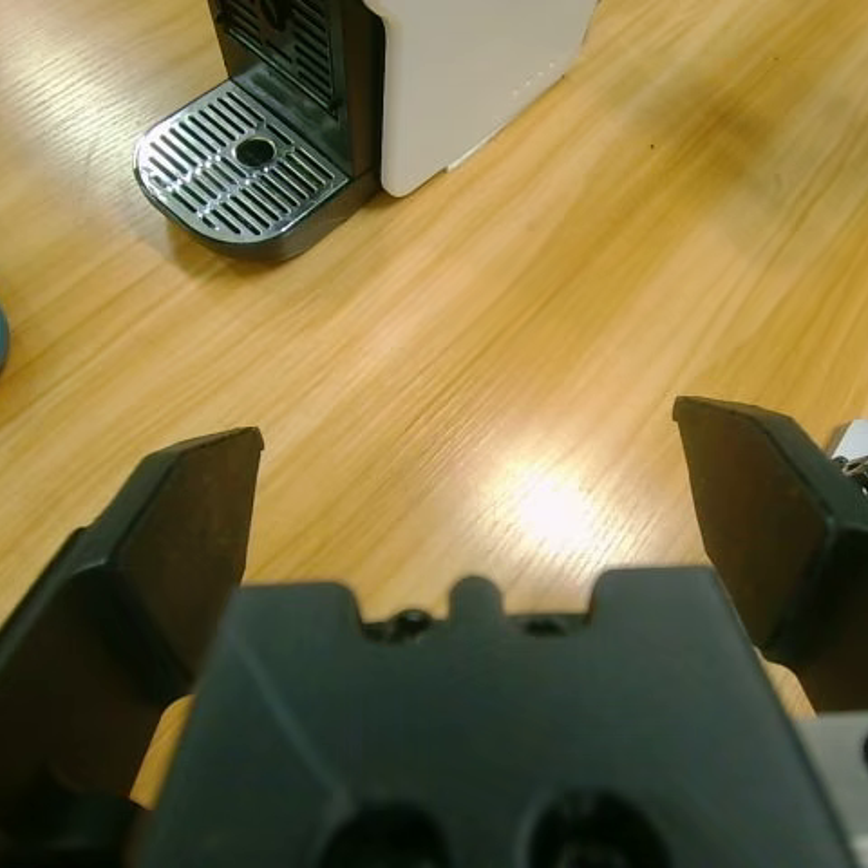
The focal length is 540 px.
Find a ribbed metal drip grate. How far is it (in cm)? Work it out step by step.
Position in the image: (221, 163)
Edges: (169, 119), (291, 223)
Size in pixels = √((291 − 169)² + (223 − 119)²) = 160 px
True size ≈ 7.8 cm
Depth = focal length × true size / size in pixels = 540 × 7.8 / 160 = 26.3 cm
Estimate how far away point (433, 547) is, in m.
0.248
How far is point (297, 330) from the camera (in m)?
0.265
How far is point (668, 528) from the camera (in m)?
0.273
